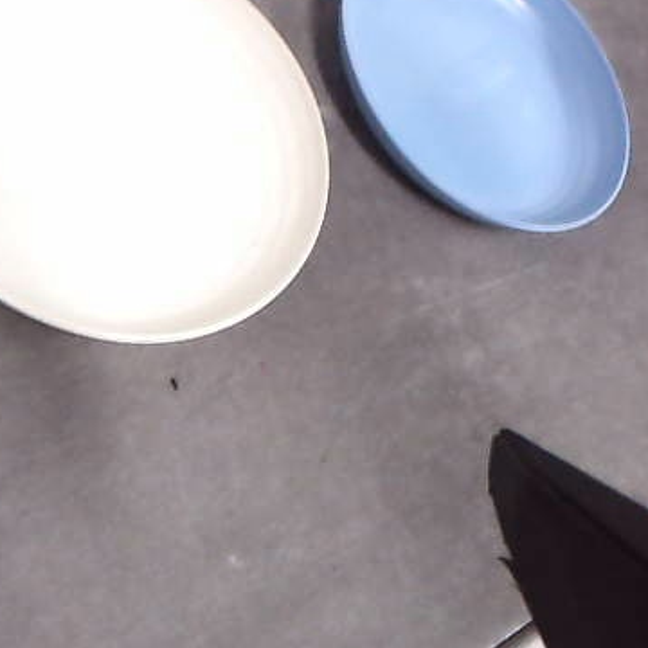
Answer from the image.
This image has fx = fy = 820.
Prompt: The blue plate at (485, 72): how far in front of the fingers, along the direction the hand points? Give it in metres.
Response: The along-axis distance from the fingertips to the blue plate at (485, 72) works out to 0.400 metres.

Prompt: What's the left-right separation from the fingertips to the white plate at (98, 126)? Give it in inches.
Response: The arm's lateral step to align the jaws with the white plate at (98, 126) is 2.2 inches left.

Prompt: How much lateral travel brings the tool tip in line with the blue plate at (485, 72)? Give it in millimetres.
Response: The left/right displacement of the blue plate at (485, 72) relative to the tool tip is 161 millimetres right.

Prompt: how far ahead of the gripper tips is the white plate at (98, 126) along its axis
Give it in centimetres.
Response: The forward offset of the white plate at (98, 126) from the gripper's fingertips along the gripper's axis is 26.3 centimetres.

